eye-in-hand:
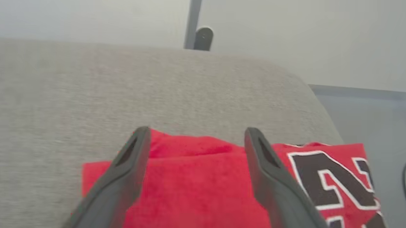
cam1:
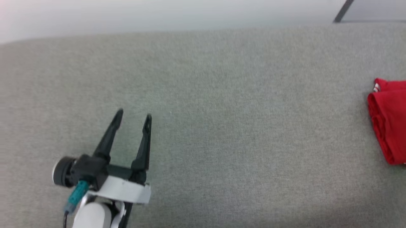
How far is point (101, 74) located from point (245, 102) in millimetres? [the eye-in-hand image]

171 millimeters or so.

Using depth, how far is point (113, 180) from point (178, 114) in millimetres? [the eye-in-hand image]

Looks like 171 millimeters.

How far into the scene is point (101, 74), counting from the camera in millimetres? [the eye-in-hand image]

Roughly 274 millimeters.

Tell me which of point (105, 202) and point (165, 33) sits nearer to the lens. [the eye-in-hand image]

Point (105, 202).

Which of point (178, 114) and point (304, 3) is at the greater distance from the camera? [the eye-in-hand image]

The more distant is point (304, 3).

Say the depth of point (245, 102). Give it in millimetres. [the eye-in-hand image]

Close to 283 millimeters.

